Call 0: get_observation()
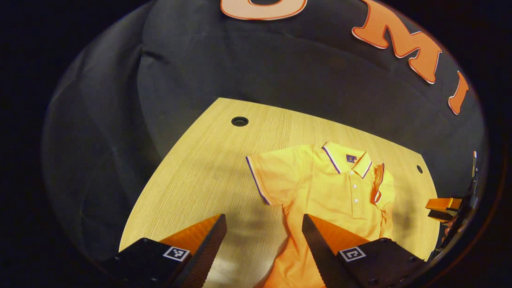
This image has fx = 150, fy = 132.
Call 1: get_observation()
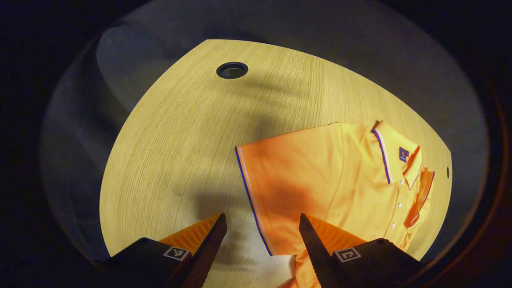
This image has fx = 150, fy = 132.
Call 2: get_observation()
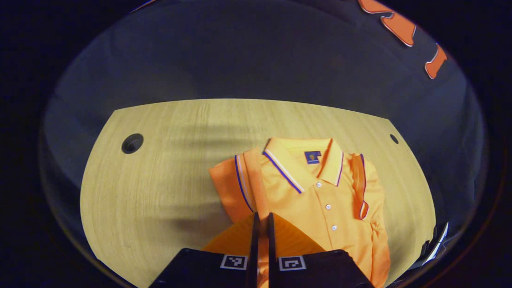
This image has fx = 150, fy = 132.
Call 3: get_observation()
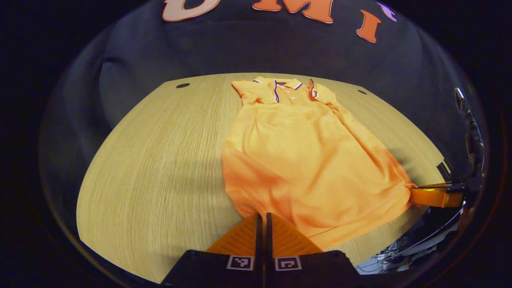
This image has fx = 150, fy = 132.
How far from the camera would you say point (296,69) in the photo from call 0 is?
The camera is 0.385m from point (296,69) in the photo from call 0.

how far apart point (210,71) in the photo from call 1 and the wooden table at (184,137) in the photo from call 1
Somewhere around 0.136m.

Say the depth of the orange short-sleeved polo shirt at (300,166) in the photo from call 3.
The orange short-sleeved polo shirt at (300,166) in the photo from call 3 sits about 0.201m away.

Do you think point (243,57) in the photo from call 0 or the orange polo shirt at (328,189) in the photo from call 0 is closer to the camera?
The orange polo shirt at (328,189) in the photo from call 0 is closer to the camera.

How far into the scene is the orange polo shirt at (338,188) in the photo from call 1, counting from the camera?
Looks like 0.156m.

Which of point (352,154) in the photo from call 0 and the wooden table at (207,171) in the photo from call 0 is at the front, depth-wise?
The wooden table at (207,171) in the photo from call 0 is closer to the camera.

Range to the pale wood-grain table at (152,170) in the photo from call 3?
About 0.183m.

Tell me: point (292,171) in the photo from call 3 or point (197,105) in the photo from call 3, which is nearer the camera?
Point (292,171) in the photo from call 3 is nearer the lens.

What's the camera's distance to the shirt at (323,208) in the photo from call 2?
The camera is 0.197m from the shirt at (323,208) in the photo from call 2.

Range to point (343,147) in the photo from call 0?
About 0.387m.

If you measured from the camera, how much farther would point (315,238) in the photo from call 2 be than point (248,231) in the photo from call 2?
0.065m farther.

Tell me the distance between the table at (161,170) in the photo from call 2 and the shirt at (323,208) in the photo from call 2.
roughly 0.268m

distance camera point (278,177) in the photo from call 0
Point (278,177) in the photo from call 0 sits about 0.315m away.

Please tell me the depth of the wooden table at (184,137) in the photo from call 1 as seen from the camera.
About 0.175m from the camera.

